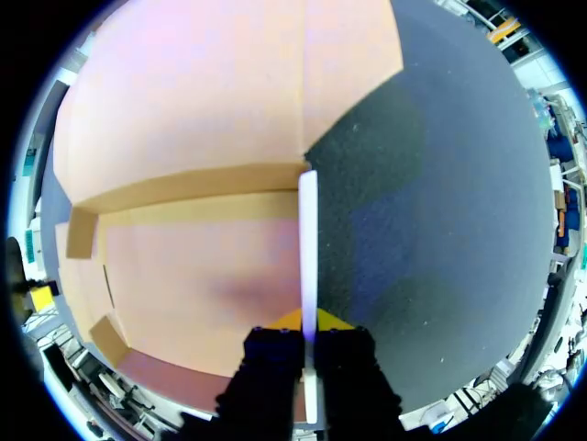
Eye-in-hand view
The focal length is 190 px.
Question: Depth reading at the surface at (324, 304)?
Answer: About 111 mm.

Question: If you measured straight from the thin white side wall seen at (308, 230) to the surface at (205, 310) with a ruler, what would you get?
Answer: Straight line: 89 mm.

Question: From the camera, how far is the thin white side wall seen at (308, 230)?
Answer: Around 68 mm.

Question: From where this photo was taken, how far away is the surface at (249, 120)?
Answer: 94 mm from the camera.

Question: Where along the depth axis is the surface at (205, 310), counting from the camera?
Answer: About 104 mm.

